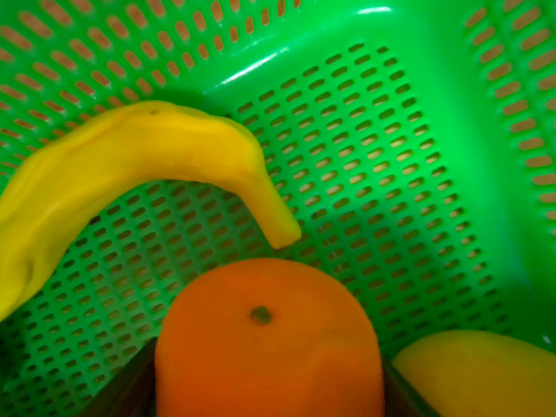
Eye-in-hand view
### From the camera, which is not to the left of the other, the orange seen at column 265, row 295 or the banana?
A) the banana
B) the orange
B)

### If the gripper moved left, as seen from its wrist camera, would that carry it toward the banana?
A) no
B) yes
B)

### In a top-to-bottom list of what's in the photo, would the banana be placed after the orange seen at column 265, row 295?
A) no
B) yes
A)

